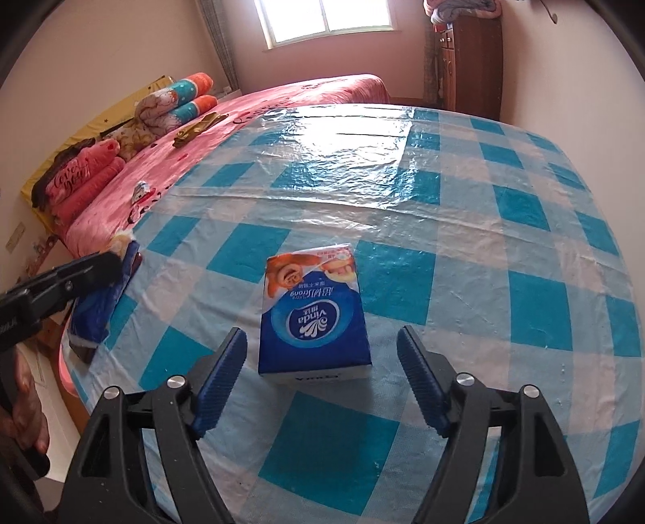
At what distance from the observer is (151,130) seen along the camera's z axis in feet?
4.738

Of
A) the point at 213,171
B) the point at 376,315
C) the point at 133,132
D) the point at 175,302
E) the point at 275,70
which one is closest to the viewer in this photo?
the point at 376,315

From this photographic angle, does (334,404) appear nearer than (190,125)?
Yes

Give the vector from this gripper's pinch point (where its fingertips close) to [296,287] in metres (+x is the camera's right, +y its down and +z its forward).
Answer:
(-0.016, -0.026, 0.001)

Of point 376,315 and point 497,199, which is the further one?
point 497,199

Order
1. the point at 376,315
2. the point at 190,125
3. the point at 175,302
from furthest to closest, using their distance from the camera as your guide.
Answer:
1. the point at 190,125
2. the point at 175,302
3. the point at 376,315

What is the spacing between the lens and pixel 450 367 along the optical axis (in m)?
0.081

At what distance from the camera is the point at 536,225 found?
0.519ft

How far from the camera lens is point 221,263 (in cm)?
19.1

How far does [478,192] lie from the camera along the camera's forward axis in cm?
19.5

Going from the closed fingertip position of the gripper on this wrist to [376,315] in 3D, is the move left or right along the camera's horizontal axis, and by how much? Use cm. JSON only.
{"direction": "right", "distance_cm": 2.9}

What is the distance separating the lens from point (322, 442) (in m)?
0.101

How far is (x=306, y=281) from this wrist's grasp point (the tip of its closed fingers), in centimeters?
3.1

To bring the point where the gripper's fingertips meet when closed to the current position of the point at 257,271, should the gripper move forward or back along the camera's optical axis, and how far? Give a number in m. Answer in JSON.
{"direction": "forward", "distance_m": 0.049}

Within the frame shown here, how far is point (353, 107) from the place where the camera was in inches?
15.33

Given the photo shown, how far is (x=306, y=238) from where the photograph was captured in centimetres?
19.1

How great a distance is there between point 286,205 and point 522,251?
0.207 metres

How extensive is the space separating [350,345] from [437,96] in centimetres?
265.0

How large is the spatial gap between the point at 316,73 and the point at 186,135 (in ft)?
6.403

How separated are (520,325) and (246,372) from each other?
6.67 inches

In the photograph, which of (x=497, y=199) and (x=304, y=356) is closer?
(x=304, y=356)

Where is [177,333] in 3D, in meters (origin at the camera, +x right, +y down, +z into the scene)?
(-0.108, 0.048, 0.154)

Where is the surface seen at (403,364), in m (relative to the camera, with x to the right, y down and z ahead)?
(0.035, 0.043, 0.102)

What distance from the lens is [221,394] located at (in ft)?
0.261

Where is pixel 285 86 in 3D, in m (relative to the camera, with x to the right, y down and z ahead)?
(-0.293, -1.332, 1.468)

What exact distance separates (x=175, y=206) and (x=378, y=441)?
32.1cm

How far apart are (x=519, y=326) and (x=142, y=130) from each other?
7.766ft
